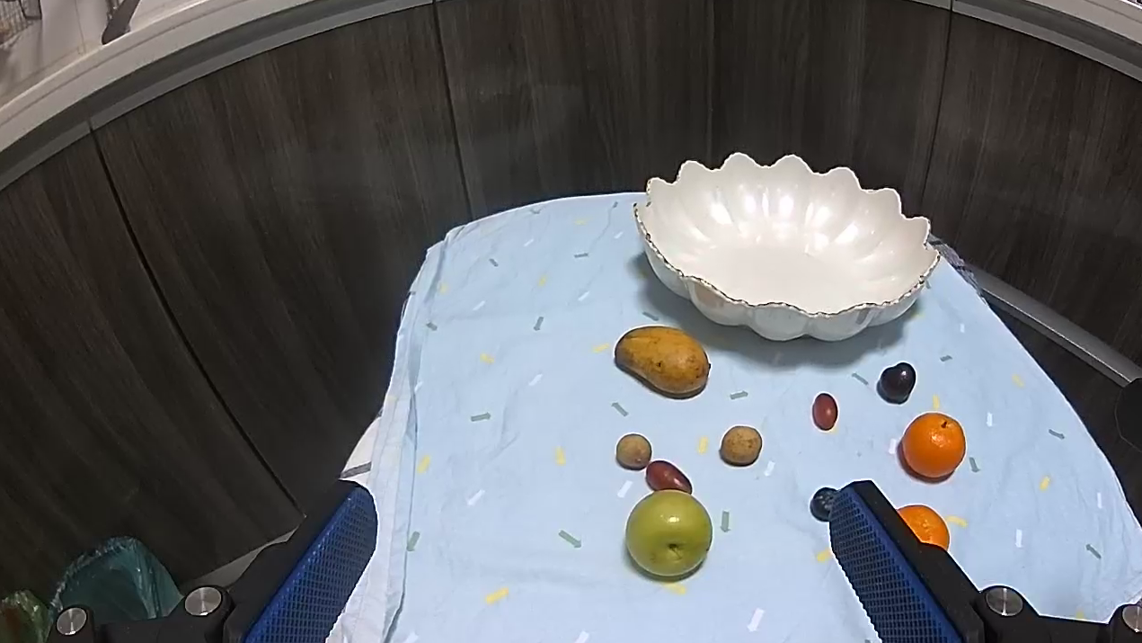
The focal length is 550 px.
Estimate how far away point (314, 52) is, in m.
0.46
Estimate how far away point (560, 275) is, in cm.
52.9
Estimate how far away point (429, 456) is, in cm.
36.3
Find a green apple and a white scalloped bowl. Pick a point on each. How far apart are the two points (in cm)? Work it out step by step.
Green apple: at (666, 533), depth ≈ 26.9 cm
White scalloped bowl: at (781, 249), depth ≈ 54.5 cm
Gap in the image plane ≈ 24.1 cm
Depth gap = 54.5 − 26.9 = 27.6 cm
Straight-line distance = √(gap in the image plane² + depth gap²) = √(24.1² + 27.6²) = 36.6 cm
